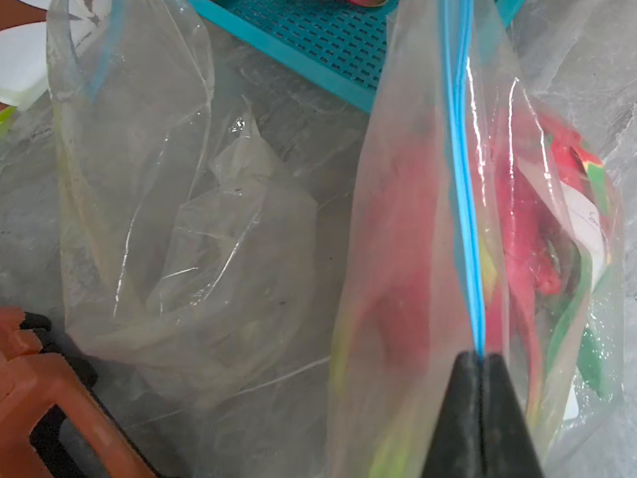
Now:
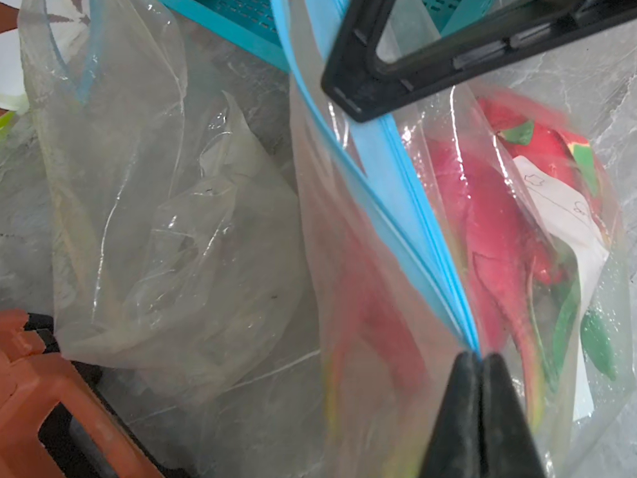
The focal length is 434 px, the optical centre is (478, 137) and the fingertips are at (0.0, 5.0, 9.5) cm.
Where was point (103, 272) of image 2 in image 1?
[126, 268]
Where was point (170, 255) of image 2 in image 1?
[190, 254]
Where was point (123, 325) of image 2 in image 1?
[145, 321]
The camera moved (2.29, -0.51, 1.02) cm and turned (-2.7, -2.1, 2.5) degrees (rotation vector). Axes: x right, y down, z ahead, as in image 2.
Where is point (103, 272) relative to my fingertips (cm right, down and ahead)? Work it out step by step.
Same point in image 1: (126, 268)
Lens distortion: small
Corrected for the turn = (126, 268) rotated by (2.7, 2.1, -2.5) degrees = (161, 257)
Disparity in x = 161 - 103 = 58 px
Pixels from centre = 161 - 478 = -317 px
Depth = (focal length * move right - pixels from centre * move ahead) / disparity = (434 * 2.29 - (-317) * 1.02) / 58 = (993.86 - (-323.34)) / 58 = 1317.2 / 58 = 22.7 cm
Right of the camera: about -19.7 cm
Down from the camera: about 6.7 cm
Offset = (right, down, depth) - fingertips = (-19.7, 6.7, 22.7) - (0.0, 5.0, 9.5) = (-19.7, 1.7, 13.2) cm
Between the fingers? no
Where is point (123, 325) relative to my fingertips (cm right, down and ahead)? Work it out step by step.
Same point in image 1: (145, 321)
Lens distortion: small
Corrected for the turn = (145, 321) rotated by (2.7, 2.1, -2.5) degrees = (183, 306)
Disparity in x = 183 - 123 = 60 px
Pixels from centre = 183 - 478 = -295 px
Depth = (focal length * move right - pixels from centre * move ahead) / disparity = (434 * 2.29 - (-295) * 1.02) / 60 = (993.86 - (-300.9)) / 60 = 1294.76 / 60 = 21.6 cm
Right of the camera: about -17.7 cm
Down from the camera: about 8.8 cm
Offset = (right, down, depth) - fingertips = (-17.7, 8.8, 21.6) - (0.0, 5.0, 9.5) = (-17.7, 3.8, 12.1) cm
Between the fingers? no
